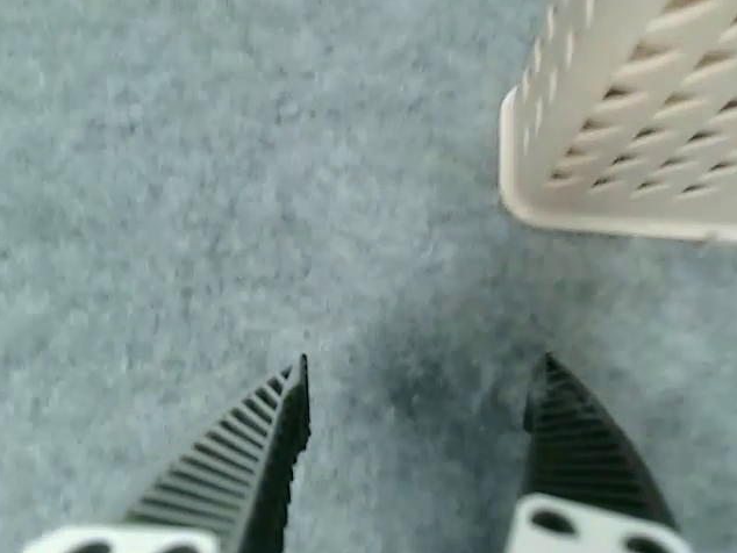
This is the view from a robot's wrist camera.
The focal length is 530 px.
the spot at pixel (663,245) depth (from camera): 200mm
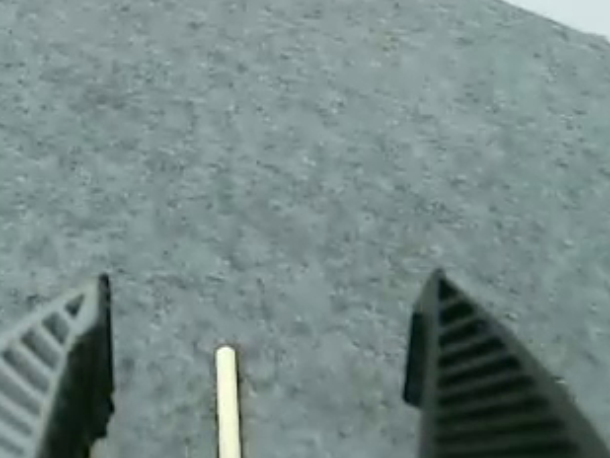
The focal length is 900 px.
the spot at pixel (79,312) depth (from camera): 117mm
